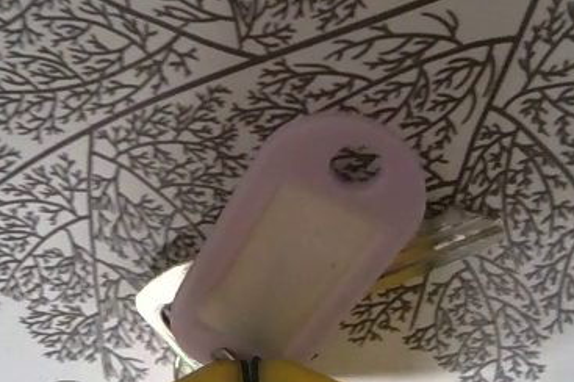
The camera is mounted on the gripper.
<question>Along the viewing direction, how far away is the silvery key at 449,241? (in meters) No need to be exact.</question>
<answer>0.08 meters</answer>
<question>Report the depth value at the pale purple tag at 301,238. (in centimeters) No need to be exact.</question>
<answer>8 centimeters</answer>
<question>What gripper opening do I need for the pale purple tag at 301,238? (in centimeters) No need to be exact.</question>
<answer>2 centimeters</answer>
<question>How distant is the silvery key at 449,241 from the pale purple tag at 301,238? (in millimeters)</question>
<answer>20 millimeters</answer>
